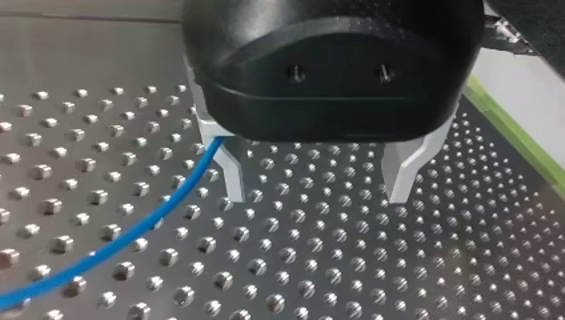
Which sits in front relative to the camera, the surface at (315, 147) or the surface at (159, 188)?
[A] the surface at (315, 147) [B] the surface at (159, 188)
B

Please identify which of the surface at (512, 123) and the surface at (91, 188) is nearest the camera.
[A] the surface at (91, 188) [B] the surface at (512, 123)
A

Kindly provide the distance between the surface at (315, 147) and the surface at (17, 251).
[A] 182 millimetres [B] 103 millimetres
A

